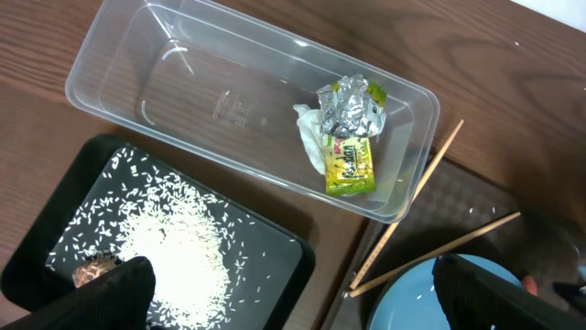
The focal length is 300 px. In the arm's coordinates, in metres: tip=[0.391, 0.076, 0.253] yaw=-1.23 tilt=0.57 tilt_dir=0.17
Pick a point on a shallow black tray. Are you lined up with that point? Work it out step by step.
Shallow black tray: pixel (33, 285)
Where the gripper would land: (270, 218)
Error right in the image ≈ -0.249 m
Error up in the image ≈ -0.072 m
Image right, in the arm's axes = (cos(yaw), sin(yaw)) = (cos(-1.23), sin(-1.23)) = (0.334, -0.942)
Image up, in the arm's axes = (-sin(yaw), cos(yaw)) = (0.942, 0.334)
Move = error right · image right + error up · image up = -0.249 · (0.334, -0.942) + (-0.072) · (0.942, 0.334) = (-0.151, 0.211) m
Goal = tip + move = (0.391, 0.076) + (-0.151, 0.211) = (0.240, 0.287) m
Length of the move = √((-0.151)² + 0.211²) = 0.259 m
Lined up (within 0.02 m)? 0.259 ≥ 0.02, so no
